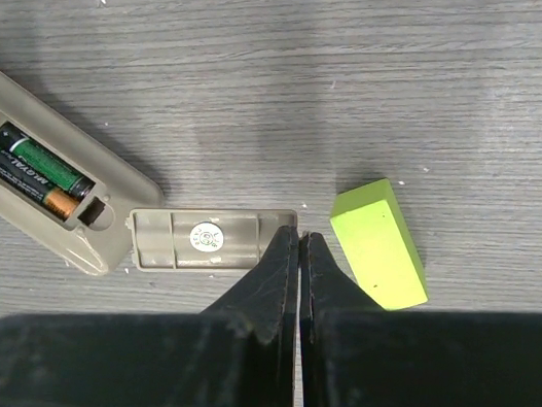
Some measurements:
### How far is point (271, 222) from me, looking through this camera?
The camera is 15.3 cm from point (271, 222).

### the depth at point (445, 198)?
About 18.9 cm.

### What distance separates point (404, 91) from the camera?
I'd estimate 17.6 cm.

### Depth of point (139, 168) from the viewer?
Looks like 21.8 cm.

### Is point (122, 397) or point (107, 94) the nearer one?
Point (122, 397) is closest.

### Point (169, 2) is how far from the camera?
Estimated at 18.4 cm.

